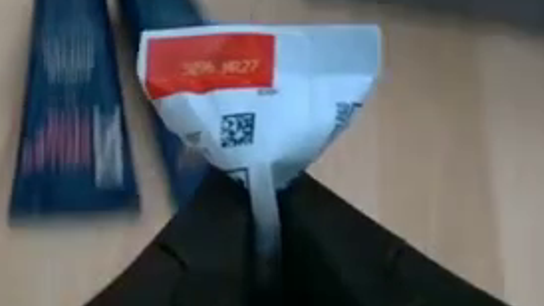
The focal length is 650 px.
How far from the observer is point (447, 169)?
0.889 ft

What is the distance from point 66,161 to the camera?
0.722 ft

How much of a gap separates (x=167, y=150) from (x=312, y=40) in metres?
0.149

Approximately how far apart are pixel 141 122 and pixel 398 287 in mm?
190

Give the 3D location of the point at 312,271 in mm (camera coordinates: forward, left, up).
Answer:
(79, -4, -14)

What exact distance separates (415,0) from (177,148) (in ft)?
0.424

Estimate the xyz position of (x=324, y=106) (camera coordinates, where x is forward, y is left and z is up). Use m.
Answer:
(0.095, -0.007, 0.007)

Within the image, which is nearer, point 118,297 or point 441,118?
point 118,297

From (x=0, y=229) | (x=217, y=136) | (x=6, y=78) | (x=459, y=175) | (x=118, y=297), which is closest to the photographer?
(x=118, y=297)

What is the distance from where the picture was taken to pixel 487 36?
308mm

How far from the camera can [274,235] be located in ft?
0.300

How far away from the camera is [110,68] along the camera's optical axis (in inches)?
9.18

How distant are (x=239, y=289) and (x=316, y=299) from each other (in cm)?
1.4

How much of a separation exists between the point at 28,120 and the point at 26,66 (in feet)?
0.108

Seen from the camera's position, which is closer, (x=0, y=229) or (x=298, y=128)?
(x=298, y=128)

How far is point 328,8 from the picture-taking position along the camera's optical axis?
292 mm

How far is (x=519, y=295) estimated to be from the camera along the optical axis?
0.838 feet

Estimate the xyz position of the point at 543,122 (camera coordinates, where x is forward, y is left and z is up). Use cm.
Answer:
(29.4, -11.6, 1.4)

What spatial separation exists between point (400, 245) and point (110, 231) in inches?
6.45

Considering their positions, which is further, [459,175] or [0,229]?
[459,175]

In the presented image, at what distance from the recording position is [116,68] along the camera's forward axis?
0.777ft

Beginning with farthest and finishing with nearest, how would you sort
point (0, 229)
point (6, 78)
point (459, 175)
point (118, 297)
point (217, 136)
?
point (459, 175) → point (6, 78) → point (0, 229) → point (217, 136) → point (118, 297)

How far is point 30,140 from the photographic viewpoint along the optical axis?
0.219 meters
